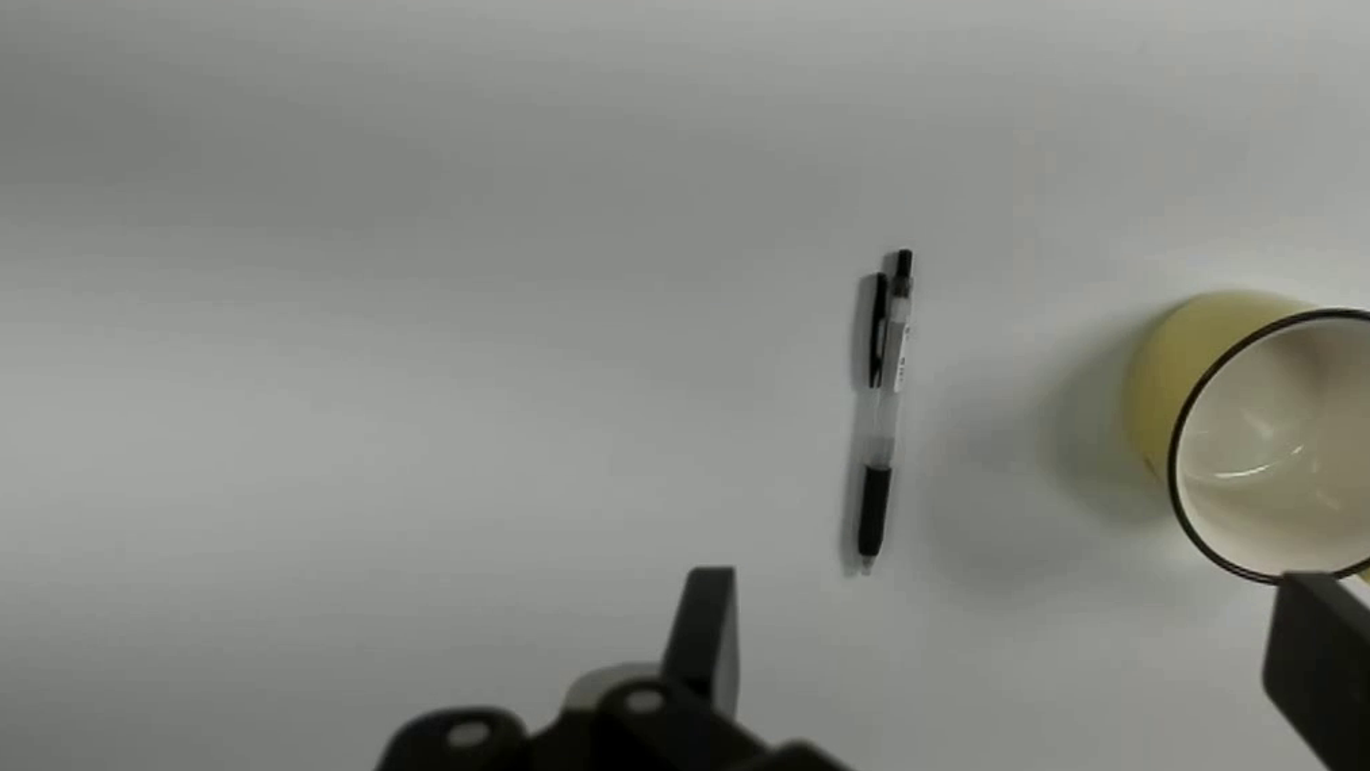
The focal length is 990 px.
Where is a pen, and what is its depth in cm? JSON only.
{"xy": [893, 333], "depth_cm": 40.3}
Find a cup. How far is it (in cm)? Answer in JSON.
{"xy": [1296, 424], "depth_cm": 39.8}
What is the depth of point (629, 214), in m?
0.40
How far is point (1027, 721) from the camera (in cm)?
47.1
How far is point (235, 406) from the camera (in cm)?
43.3
